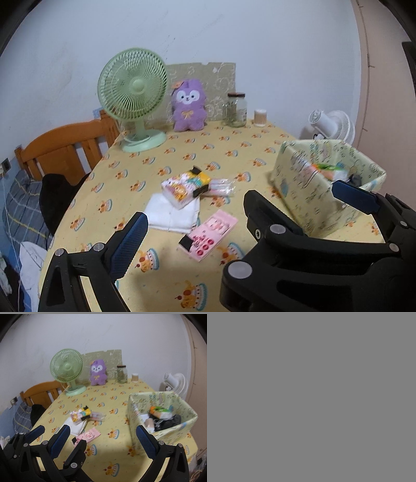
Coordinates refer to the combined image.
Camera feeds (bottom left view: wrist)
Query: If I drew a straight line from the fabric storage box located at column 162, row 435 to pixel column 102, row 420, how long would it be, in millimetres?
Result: 217 millimetres
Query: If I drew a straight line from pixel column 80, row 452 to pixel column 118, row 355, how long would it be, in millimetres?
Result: 713 millimetres
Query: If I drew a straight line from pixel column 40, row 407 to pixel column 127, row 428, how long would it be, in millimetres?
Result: 889 millimetres
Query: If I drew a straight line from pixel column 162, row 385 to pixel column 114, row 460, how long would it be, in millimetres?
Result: 903 millimetres
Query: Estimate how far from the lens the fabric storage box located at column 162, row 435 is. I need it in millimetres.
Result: 102 millimetres
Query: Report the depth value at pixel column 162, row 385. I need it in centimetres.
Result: 70.2 centimetres
